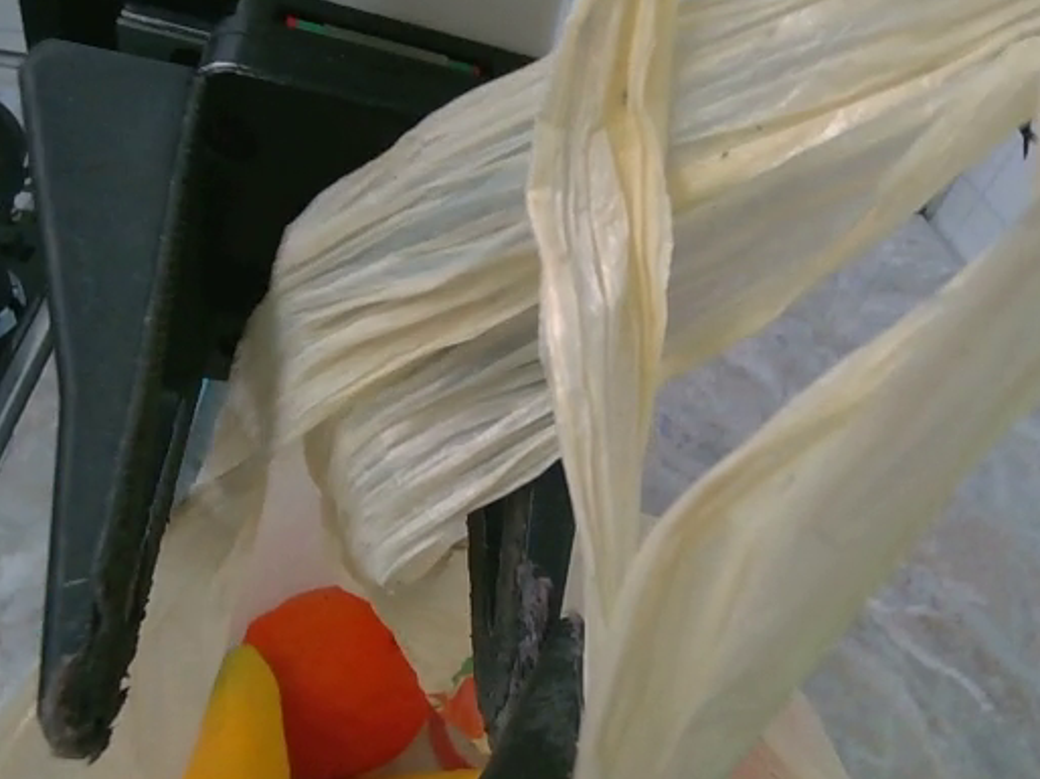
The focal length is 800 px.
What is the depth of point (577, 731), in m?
0.066
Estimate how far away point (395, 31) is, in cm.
11.1
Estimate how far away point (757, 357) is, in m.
0.582
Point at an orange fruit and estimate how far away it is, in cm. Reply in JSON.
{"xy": [328, 684], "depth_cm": 31.3}
